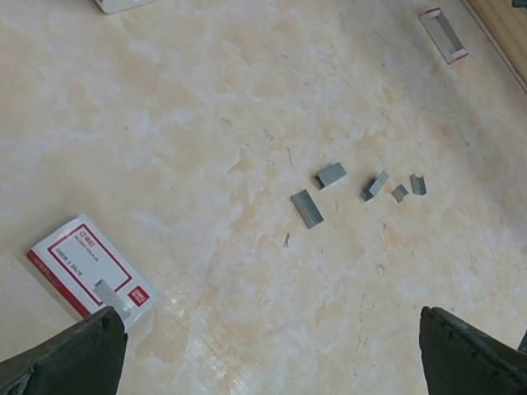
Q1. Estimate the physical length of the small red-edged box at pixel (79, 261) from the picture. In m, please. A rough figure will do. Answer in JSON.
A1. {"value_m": 0.07}

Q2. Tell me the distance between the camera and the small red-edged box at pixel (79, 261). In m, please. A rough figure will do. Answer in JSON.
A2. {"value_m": 0.28}

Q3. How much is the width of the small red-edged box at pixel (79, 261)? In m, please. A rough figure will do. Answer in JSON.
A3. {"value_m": 0.04}

